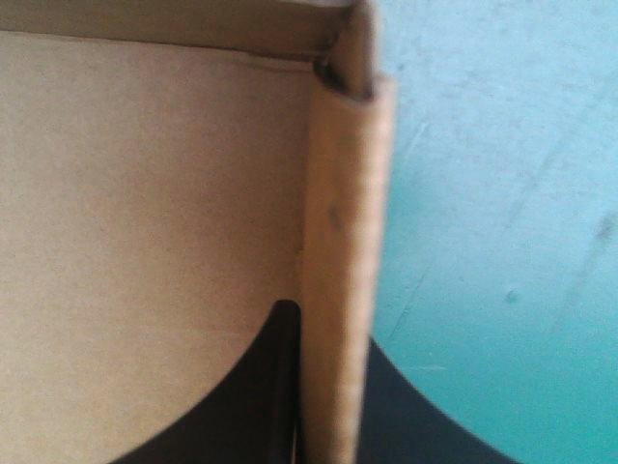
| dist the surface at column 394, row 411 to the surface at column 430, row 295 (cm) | 9.2 |
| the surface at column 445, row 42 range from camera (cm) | 13.7 |
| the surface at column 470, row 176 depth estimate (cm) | 14.9 |
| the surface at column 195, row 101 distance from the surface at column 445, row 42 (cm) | 7.4 |
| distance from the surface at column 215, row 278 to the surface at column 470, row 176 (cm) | 8.8 |
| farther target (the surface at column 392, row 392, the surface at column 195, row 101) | surface at column 195, row 101 |
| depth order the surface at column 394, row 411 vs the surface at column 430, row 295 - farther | surface at column 430, row 295 |
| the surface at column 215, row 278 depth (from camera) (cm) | 15.6 |
